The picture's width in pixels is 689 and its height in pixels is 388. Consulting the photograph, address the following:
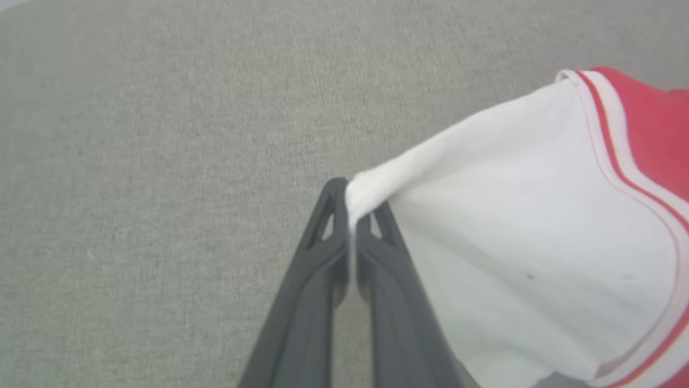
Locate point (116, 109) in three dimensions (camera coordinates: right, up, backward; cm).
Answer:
(-15.9, 5.9, -26.9)

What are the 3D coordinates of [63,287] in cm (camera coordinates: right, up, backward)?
(-15.7, -5.2, -22.2)

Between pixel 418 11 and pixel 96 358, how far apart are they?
0.303 m

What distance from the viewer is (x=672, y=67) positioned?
0.244m

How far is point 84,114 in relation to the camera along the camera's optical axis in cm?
27.0

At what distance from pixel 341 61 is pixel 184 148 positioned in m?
0.121

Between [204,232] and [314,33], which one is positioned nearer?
[204,232]

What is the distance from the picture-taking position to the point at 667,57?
0.247m

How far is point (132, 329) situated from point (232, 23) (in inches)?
8.87

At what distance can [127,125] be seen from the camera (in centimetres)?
26.2

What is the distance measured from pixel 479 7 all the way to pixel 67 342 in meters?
0.344

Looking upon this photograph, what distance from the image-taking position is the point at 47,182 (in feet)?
0.825

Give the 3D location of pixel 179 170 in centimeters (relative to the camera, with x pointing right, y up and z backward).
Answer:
(-10.2, 1.5, -24.3)

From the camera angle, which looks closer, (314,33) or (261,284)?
(261,284)

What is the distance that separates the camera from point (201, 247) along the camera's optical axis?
0.222 meters

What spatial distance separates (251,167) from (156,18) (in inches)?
7.01

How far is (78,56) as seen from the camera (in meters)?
0.300

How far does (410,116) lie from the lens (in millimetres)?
243

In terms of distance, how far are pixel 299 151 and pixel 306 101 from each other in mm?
39

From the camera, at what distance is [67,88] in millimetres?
284
